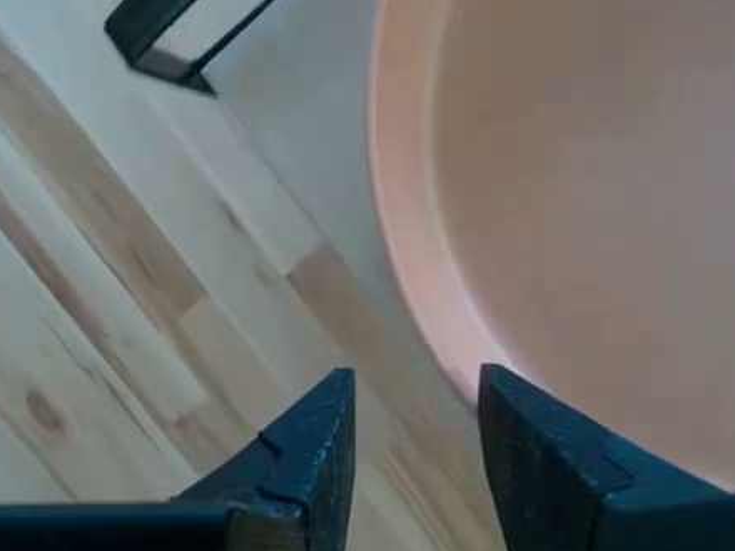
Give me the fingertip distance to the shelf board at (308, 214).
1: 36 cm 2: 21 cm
2
